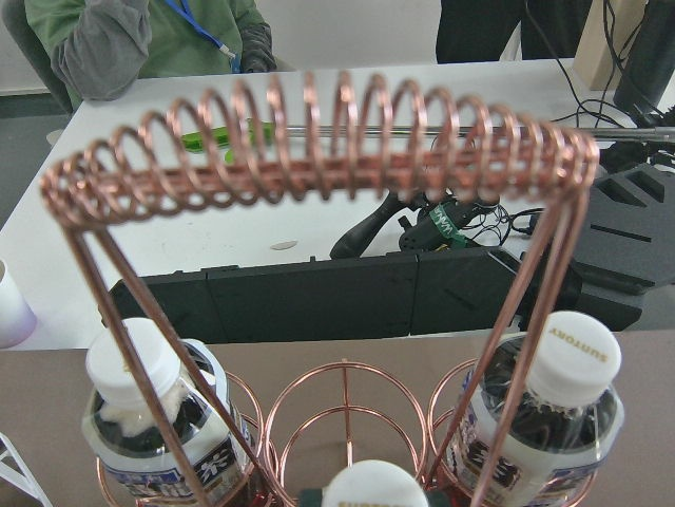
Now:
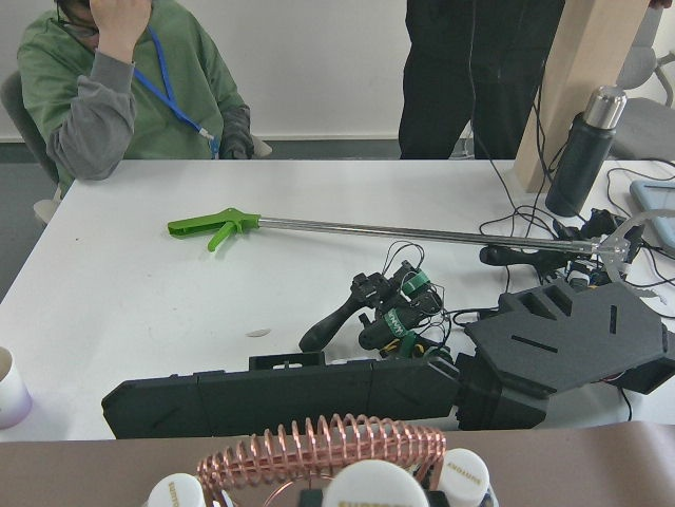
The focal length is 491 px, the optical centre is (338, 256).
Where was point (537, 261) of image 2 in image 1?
[609, 159]
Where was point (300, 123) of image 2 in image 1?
[328, 58]
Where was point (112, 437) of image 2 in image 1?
hidden
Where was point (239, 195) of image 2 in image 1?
[260, 106]
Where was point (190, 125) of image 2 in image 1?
[209, 40]
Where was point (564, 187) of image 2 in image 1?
[639, 76]
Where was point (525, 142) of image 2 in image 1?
[588, 30]
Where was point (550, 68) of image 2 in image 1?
out of view
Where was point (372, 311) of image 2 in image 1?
[414, 213]
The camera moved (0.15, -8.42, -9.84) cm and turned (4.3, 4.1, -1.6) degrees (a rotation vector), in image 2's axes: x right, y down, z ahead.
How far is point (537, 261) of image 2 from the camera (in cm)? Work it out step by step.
In image 1: (609, 159)
Lens distortion: small
With the camera's turn undone = (609, 159) rotated by (-4.3, -4.1, 1.6) degrees = (564, 206)
Disparity in y = 206 − 261 = -55 px
Pixels from centre = 206 − 256 = -50 px
Depth = (focal length × move down − pixels from centre × move ahead) / disparity = (491 × (-8.42) − (-50) × (-9.84)) / (-55) = (-4134.22 − 492) / (-55) = -4626.22 / (-55) = 84.1 cm
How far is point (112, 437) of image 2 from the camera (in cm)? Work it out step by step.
In image 1: hidden, so can't triangulate
Depth by eye ≈ 61.9 cm
